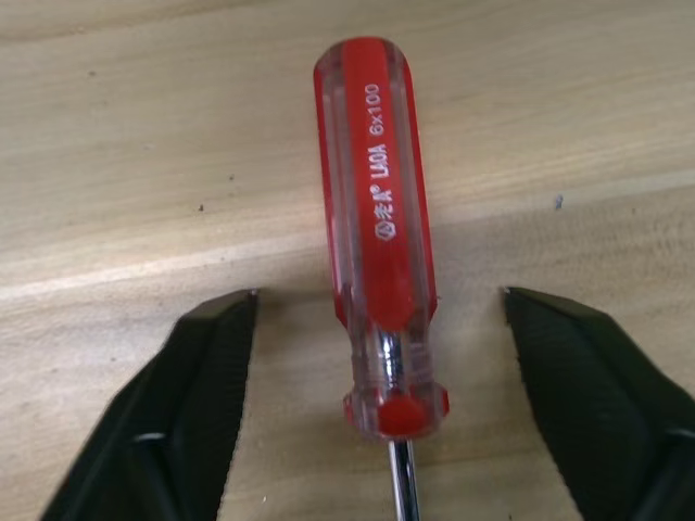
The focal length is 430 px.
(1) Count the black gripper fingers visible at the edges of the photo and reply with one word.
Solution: Two
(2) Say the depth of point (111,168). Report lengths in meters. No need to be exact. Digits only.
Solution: 0.11
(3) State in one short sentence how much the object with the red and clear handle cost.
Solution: The photo doesn't show what it cost, so I can't tell.
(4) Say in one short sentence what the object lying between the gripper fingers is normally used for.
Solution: It is a screwdriver, normally used for tightening and loosening screws.
